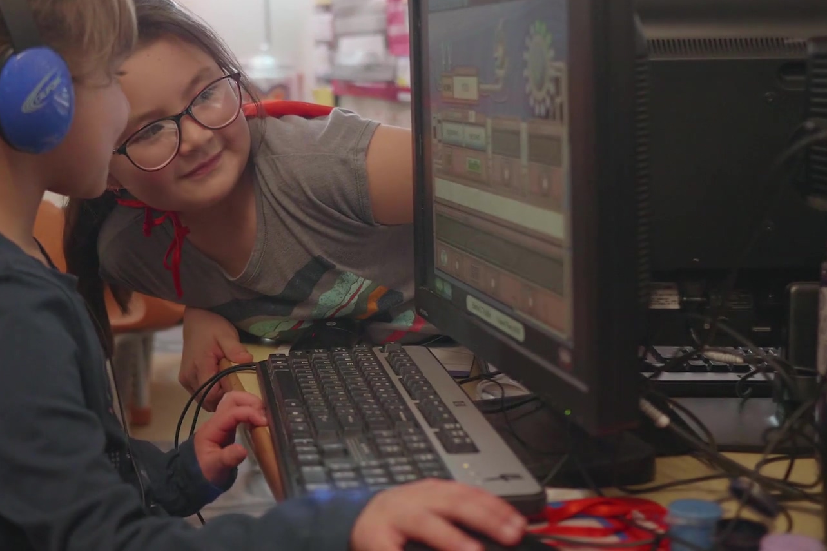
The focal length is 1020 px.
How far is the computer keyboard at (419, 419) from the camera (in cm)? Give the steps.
Edges: (278, 468), (543, 488)
Physical size ≈ 20.3 cm
Size in pixels = √((543 - 278)² + (488 - 468)²) = 266 px
Depth = focal length · physical size / size in pixels = 1020 · 20.3 / 266 = 77.8 cm
